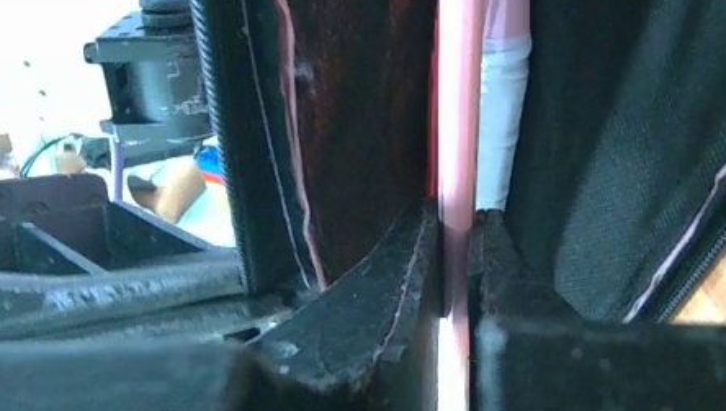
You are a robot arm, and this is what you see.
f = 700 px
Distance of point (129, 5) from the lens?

approximately 77.0 cm

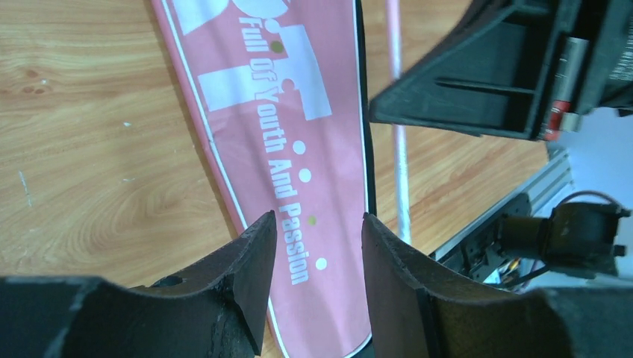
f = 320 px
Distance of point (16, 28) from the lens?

approximately 19.9 cm

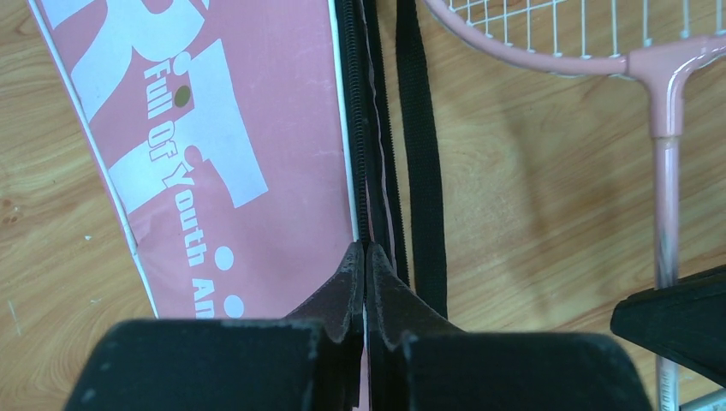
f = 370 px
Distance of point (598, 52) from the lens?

approximately 20.8 cm

